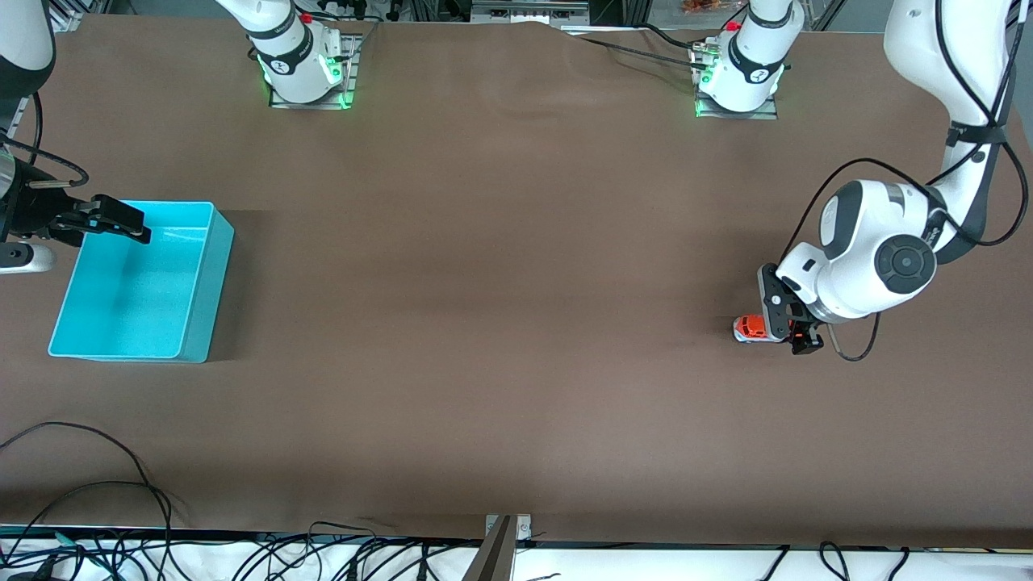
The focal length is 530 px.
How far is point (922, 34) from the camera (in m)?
0.591
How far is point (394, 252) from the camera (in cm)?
113.7
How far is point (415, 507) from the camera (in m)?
0.970
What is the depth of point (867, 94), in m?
1.263
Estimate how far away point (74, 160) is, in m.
1.212
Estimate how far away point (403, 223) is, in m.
1.155
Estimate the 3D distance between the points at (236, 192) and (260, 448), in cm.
57.2
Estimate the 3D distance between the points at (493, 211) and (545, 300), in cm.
23.6
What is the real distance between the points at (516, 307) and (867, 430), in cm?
72.3
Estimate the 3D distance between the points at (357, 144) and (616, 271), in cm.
65.9
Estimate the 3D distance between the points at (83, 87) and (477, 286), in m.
1.097
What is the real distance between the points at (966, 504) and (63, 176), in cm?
199.9
